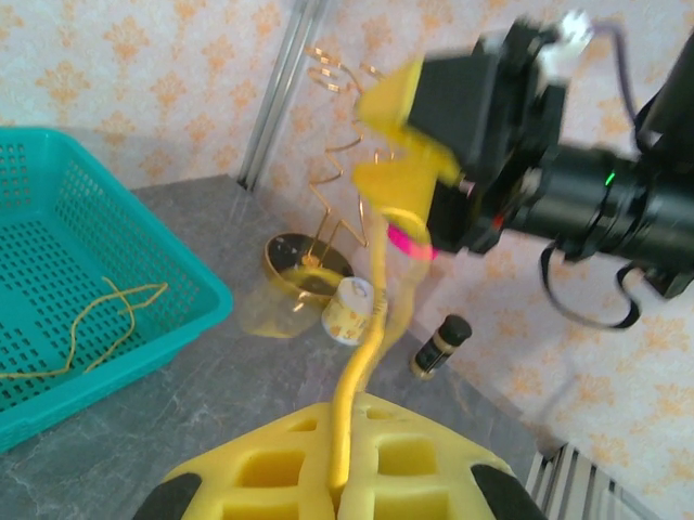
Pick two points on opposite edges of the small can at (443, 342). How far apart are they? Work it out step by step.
Actual size: about 10.8 cm
Endpoints: (415, 373), (465, 319)
Size in pixels = sqrt((465 - 415)^2 + (373 - 319)^2) = 74 px
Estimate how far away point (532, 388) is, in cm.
65.3
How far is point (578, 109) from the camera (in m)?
0.532
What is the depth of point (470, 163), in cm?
18.2
